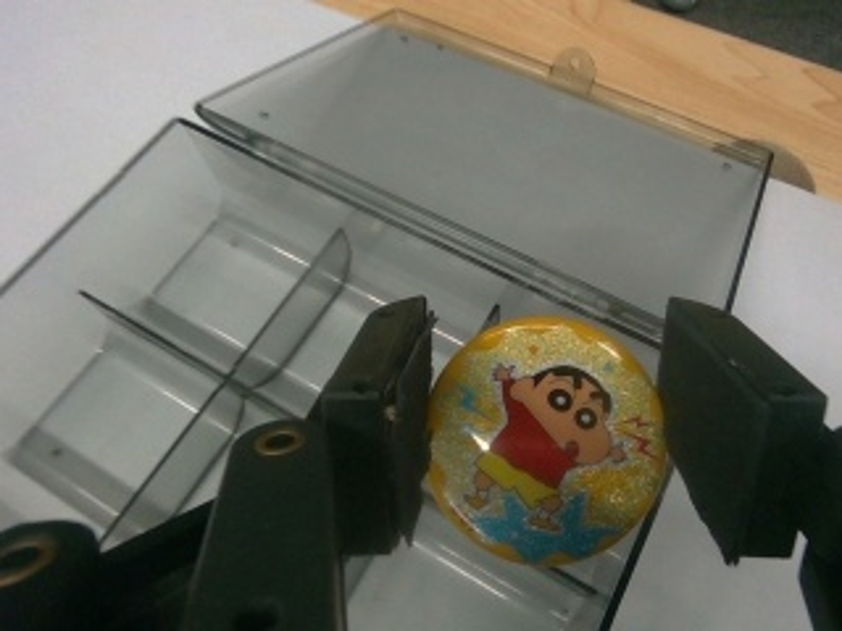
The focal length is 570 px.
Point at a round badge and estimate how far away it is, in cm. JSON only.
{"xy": [545, 419], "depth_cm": 8.4}
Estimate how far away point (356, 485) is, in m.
0.072
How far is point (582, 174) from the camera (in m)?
0.232
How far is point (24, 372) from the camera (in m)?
0.175
